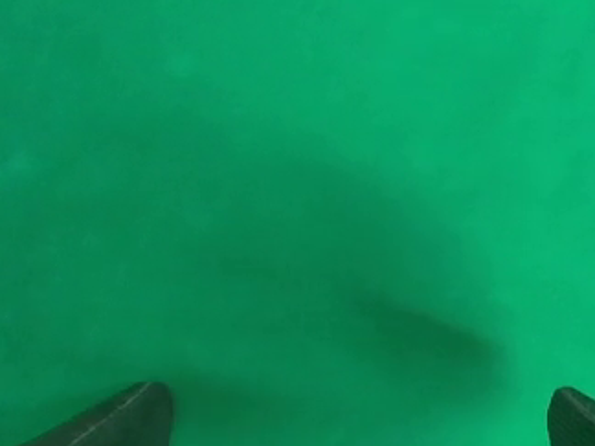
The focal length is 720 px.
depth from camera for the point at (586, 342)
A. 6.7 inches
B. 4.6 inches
A

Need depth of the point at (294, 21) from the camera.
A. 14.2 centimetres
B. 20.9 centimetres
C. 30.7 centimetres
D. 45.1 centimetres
A

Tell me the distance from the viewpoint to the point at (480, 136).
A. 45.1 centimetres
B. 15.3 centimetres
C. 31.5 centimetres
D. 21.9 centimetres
B

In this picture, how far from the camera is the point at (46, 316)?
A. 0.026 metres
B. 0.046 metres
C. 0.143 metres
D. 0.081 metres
C

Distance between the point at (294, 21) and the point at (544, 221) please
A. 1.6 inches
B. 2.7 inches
B

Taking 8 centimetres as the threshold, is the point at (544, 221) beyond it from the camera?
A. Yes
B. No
A

